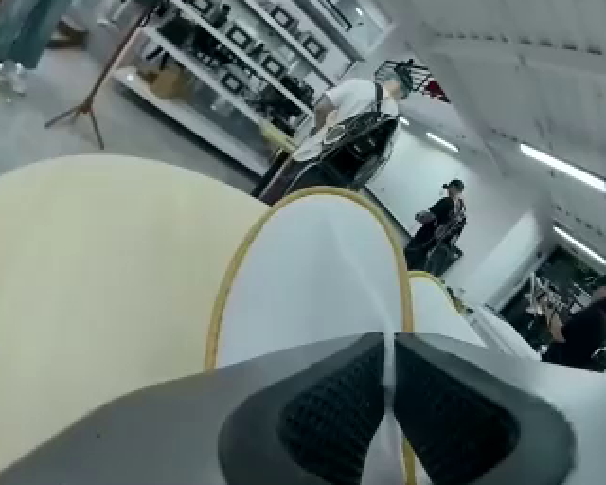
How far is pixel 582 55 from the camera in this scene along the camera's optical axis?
3.807 feet

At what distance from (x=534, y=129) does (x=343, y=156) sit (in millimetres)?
3070

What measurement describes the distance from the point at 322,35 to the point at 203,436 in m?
3.15

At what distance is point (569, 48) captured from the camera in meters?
1.25

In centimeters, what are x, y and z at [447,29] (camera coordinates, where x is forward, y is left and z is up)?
(240.7, -154.8, 246.1)

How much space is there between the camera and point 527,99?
89.47 inches

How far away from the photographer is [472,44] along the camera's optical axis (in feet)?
7.15

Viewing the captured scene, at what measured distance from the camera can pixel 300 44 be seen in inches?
94.60

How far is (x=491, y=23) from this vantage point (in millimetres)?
1772

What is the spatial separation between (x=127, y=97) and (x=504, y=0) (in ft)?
11.27

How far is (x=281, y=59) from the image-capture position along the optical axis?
8.322 feet

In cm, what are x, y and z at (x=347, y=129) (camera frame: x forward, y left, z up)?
(147.9, -22.7, 62.0)

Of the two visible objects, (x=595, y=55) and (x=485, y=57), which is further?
(x=485, y=57)

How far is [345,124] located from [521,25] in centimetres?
193.8

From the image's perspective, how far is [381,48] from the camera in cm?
282.2

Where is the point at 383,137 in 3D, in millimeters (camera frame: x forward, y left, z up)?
(1482, -437, 592)

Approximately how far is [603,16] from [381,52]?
244.8 centimetres

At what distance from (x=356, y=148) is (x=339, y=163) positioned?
13.1 centimetres

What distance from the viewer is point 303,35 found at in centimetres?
238.6

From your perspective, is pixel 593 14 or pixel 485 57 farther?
pixel 485 57
